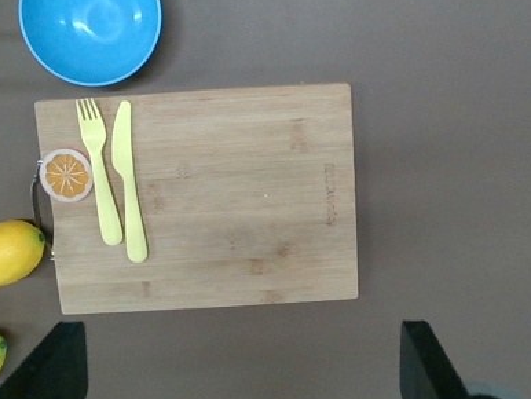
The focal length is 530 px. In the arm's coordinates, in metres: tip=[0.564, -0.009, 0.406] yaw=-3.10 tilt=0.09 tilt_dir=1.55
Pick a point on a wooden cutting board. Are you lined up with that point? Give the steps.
Wooden cutting board: at (244, 169)
Going straight down, the gripper lands at: (270, 123)
Error right in the image: about -0.029 m
Error up in the image: about -0.050 m
Image right, in the arm's axes = (cos(yaw), sin(yaw)) = (cos(-3.10), sin(-3.10)) = (-0.999, -0.042)
Image up, in the arm's axes = (-sin(yaw), cos(yaw)) = (0.042, -0.999)
Move = error right * image right + error up * image up = -0.029 * (-0.999, -0.042) + (-0.050) * (0.042, -0.999) = (0.027, 0.051) m
New position = tip + move = (0.564, -0.009) + (0.027, 0.051) = (0.591, 0.042) m
Length of the move = sqrt(0.027^2 + 0.051^2) = 0.058 m
Lined up (within 0.02 m)? 0.058 >= 0.02, so no
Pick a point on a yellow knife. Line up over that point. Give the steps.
Yellow knife: at (123, 135)
Going straight down, the gripper lands at: (270, 123)
Error right in the image: about -0.152 m
Error up in the image: about -0.009 m
Image right, in the arm's axes = (cos(yaw), sin(yaw)) = (cos(-3.10), sin(-3.10)) = (-0.999, -0.042)
Image up, in the arm's axes = (-sin(yaw), cos(yaw)) = (0.042, -0.999)
Move = error right * image right + error up * image up = -0.152 * (-0.999, -0.042) + (-0.009) * (0.042, -0.999) = (0.151, 0.015) m
New position = tip + move = (0.564, -0.009) + (0.151, 0.015) = (0.715, 0.006) m
Length of the move = sqrt(0.151^2 + 0.015^2) = 0.152 m
Lined up already (within 0.02 m)? 0.152 >= 0.02, so no
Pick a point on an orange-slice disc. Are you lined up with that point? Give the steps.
Orange-slice disc: at (63, 174)
Going straight down, the gripper lands at: (270, 123)
Error right in the image: about -0.217 m
Error up in the image: about -0.048 m
Image right, in the arm's axes = (cos(yaw), sin(yaw)) = (cos(-3.10), sin(-3.10)) = (-0.999, -0.042)
Image up, in the arm's axes = (-sin(yaw), cos(yaw)) = (0.042, -0.999)
Move = error right * image right + error up * image up = -0.217 * (-0.999, -0.042) + (-0.048) * (0.042, -0.999) = (0.215, 0.057) m
New position = tip + move = (0.564, -0.009) + (0.215, 0.057) = (0.779, 0.048) m
Length of the move = sqrt(0.215^2 + 0.057^2) = 0.222 m
Lined up (within 0.02 m)? 0.222 >= 0.02, so no
